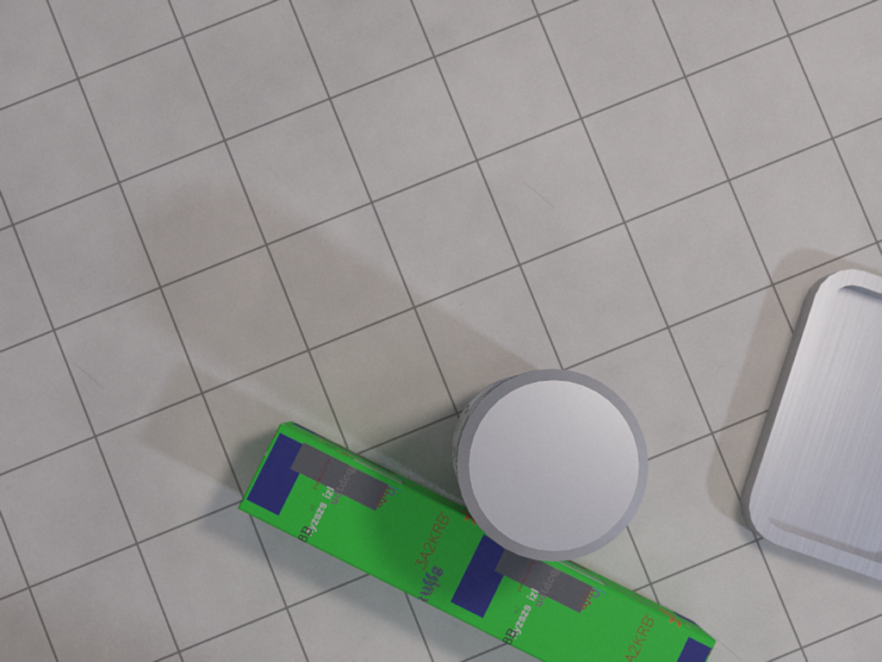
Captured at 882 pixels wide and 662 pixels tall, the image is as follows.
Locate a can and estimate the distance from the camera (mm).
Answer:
(550, 464), 411 mm

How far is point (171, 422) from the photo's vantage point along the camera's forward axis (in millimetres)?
532

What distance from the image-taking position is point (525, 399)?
412 mm

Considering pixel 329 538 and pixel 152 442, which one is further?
pixel 152 442

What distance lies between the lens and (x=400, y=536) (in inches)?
19.16

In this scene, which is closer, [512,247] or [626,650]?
[626,650]

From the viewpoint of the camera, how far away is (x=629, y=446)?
0.411m

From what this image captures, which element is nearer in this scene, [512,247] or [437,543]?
[437,543]

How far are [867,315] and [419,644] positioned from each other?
0.245 m

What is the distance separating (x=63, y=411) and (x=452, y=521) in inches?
7.18

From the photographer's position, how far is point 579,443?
411 millimetres

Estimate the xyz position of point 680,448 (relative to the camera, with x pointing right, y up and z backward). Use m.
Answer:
(0.106, -0.052, -0.533)

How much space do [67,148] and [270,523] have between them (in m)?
0.194

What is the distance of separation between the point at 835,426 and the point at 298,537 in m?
0.240

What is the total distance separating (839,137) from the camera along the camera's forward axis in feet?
1.775

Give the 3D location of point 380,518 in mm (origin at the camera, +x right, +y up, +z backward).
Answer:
(-25, -76, -487)

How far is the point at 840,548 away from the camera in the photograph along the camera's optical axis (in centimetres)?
52.8

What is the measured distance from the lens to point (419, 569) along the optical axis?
48.6 cm
